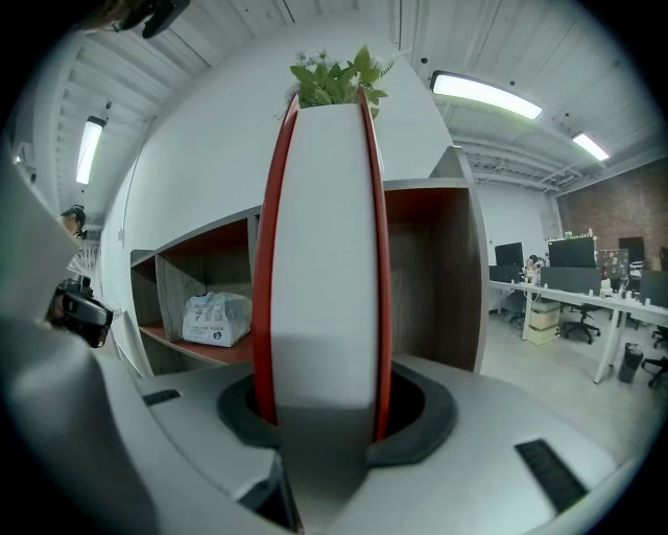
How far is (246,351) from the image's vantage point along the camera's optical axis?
23.1 cm

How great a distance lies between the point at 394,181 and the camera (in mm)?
140

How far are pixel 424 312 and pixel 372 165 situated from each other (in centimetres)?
26.5

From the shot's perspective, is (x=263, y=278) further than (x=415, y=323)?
No

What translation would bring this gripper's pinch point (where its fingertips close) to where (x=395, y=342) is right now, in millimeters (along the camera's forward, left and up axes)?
(160, -117, -84)

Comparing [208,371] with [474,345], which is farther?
[474,345]

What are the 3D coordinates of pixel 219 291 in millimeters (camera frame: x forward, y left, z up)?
(348, 296, -58)

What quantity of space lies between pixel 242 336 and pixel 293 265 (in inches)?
12.37

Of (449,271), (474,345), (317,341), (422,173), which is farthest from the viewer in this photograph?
(422,173)

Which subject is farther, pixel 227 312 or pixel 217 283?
pixel 217 283

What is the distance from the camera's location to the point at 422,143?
24.6 centimetres

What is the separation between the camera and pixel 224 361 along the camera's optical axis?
196mm

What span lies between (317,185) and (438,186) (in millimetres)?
133

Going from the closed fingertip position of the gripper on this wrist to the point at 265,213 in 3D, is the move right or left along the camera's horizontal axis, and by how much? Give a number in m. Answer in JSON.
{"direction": "left", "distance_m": 0.025}

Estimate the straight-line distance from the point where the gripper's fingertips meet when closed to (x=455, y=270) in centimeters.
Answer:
18.6

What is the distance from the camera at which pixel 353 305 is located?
63 millimetres

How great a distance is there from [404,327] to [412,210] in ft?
0.653

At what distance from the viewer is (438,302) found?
0.771 ft

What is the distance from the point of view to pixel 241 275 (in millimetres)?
334

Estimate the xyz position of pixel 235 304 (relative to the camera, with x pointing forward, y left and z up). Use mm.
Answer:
(282, 202, -73)

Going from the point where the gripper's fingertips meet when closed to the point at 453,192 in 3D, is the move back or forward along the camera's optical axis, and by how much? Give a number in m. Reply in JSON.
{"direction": "forward", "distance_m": 0.030}

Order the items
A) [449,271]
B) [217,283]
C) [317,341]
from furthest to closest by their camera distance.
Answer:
[217,283] > [449,271] > [317,341]

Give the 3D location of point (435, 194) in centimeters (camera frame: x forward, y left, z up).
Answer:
(14.6, -10.9, 8.0)

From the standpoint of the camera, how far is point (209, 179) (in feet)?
1.140

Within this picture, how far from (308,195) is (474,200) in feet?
0.552

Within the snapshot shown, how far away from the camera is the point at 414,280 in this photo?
258mm

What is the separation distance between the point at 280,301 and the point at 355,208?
5.3cm
